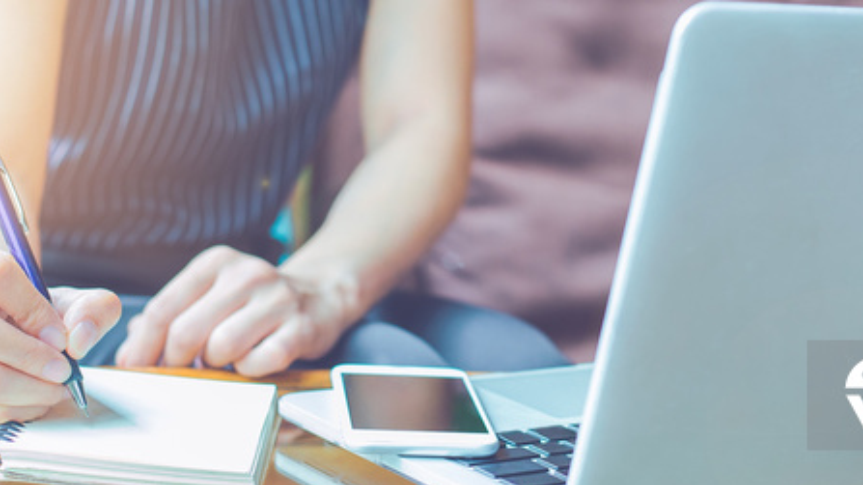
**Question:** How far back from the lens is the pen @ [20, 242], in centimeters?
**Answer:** 70.3

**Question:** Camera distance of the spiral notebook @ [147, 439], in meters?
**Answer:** 0.676

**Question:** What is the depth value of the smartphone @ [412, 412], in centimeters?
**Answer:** 72.8

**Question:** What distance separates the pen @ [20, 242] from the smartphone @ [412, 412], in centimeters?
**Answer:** 19.6

